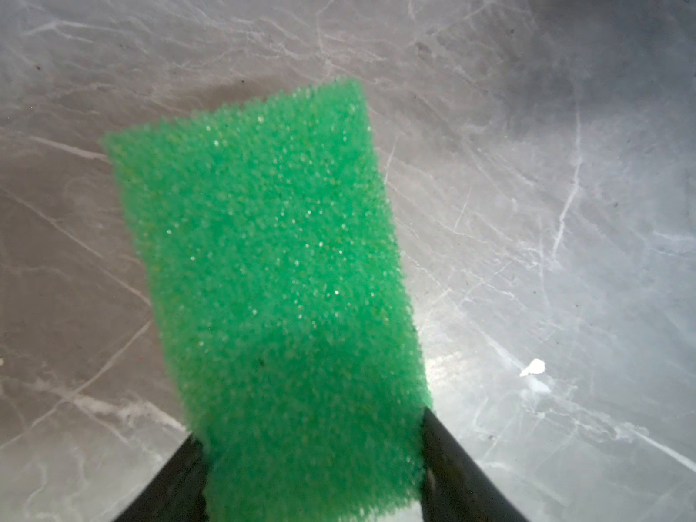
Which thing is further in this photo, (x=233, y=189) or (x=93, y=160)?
(x=93, y=160)

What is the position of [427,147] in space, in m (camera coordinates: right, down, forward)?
(0.037, -0.051, 0.144)

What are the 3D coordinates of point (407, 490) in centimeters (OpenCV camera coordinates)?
(1.5, 5.7, 8.1)

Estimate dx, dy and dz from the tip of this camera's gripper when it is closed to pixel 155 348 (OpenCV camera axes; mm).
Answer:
(-76, -13, 29)

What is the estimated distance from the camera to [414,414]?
3.32 inches

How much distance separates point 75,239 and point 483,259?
0.188 m

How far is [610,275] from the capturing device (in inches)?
6.47

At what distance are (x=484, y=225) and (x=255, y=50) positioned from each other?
0.435ft

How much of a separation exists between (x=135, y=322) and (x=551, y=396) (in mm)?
204

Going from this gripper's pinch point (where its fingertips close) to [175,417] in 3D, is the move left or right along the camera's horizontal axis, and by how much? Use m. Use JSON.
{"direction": "left", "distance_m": 0.068}

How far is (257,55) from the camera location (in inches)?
5.06

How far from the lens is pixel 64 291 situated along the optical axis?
4.57 inches

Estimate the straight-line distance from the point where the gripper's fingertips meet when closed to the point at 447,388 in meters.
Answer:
0.080

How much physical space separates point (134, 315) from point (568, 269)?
0.689ft

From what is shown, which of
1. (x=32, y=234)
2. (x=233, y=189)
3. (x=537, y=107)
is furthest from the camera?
(x=537, y=107)

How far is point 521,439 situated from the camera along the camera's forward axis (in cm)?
15.7

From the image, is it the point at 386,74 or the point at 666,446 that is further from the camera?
the point at 666,446

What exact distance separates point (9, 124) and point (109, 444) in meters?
0.137

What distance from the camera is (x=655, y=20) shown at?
6.51 inches

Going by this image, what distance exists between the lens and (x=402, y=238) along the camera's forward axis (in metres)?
0.143

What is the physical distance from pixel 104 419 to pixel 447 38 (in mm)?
229

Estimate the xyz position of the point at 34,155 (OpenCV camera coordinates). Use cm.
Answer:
(-13.5, -4.3, 11.2)

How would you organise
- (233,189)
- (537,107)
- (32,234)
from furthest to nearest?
(537,107)
(32,234)
(233,189)

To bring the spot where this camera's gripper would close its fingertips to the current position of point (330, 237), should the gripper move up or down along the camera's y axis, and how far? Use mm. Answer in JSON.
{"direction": "up", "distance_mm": 55}

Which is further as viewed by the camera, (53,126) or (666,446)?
(666,446)

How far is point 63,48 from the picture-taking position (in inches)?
4.46

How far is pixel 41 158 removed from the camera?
4.44 inches
